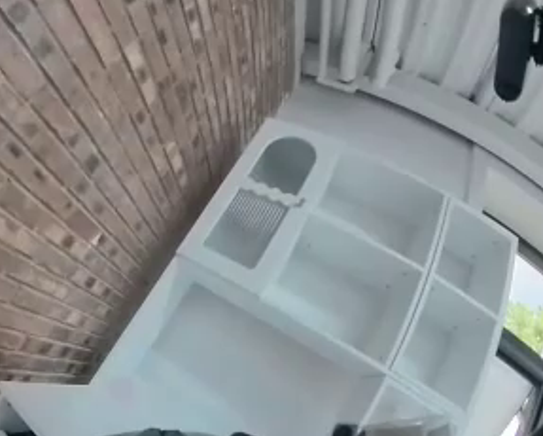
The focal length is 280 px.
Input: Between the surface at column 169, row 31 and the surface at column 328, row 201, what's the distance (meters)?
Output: 0.861 m
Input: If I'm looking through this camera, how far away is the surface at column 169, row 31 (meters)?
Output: 0.671 m
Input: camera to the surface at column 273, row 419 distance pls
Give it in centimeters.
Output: 87.0 cm
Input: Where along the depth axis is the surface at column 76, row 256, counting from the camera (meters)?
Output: 0.607 m
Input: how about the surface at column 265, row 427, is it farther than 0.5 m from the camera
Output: yes
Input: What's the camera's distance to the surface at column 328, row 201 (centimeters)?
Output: 127.8 cm
